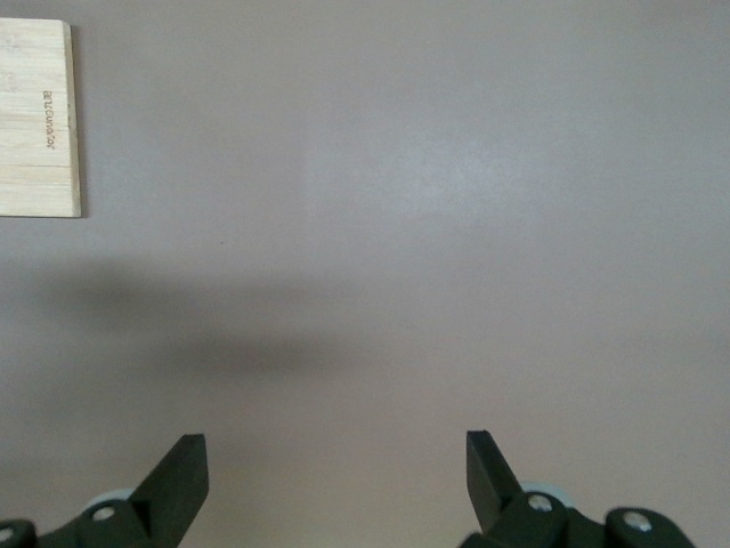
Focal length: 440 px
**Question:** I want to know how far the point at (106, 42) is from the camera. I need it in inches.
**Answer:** 21.9 inches.

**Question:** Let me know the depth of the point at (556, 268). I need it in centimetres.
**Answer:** It's roughly 59.8 centimetres from the lens.

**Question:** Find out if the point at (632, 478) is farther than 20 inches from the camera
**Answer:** Yes.

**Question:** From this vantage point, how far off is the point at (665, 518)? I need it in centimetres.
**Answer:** Roughly 9.6 centimetres.

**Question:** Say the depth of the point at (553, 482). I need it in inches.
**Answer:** Estimated at 25.1 inches.

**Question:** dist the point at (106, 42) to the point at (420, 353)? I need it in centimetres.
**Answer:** It comes to 57.4 centimetres.

